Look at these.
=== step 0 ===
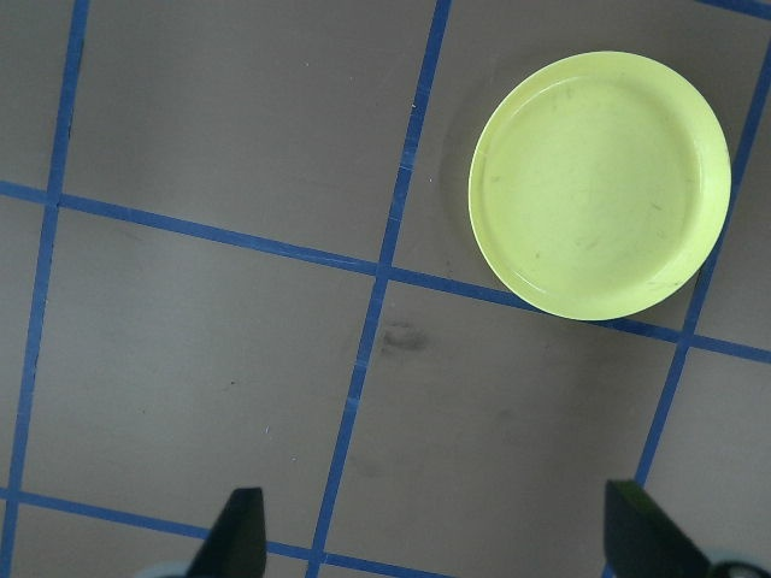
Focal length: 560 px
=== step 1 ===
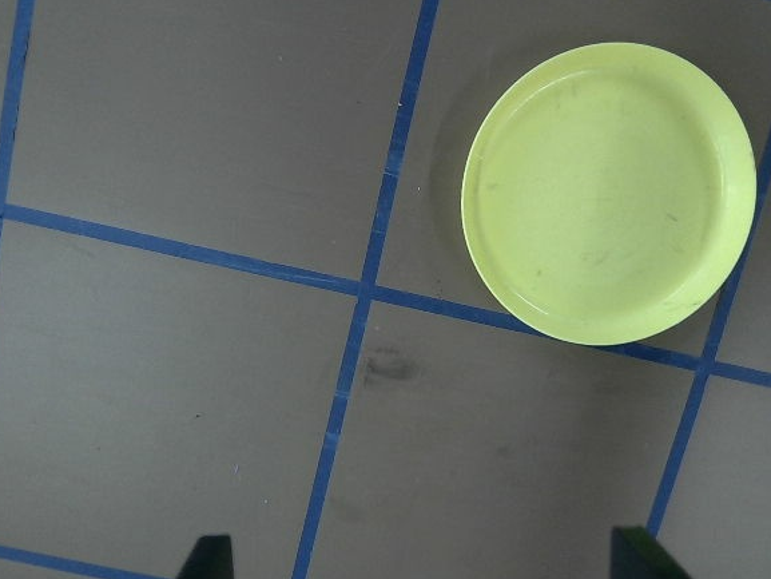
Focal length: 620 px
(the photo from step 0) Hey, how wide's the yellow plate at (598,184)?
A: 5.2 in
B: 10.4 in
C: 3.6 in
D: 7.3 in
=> D
